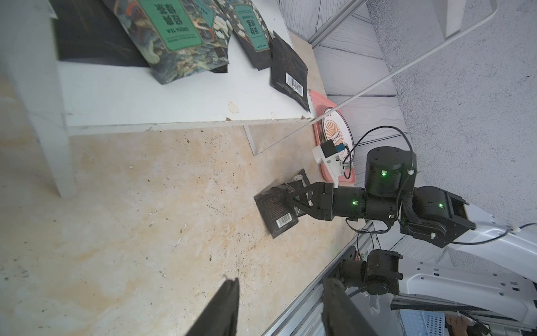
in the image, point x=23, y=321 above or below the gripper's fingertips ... below
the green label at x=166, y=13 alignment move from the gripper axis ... left by 8 centimetres / up by 13 centimetres
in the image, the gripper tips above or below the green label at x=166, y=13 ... below
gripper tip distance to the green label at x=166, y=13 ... 19 centimetres
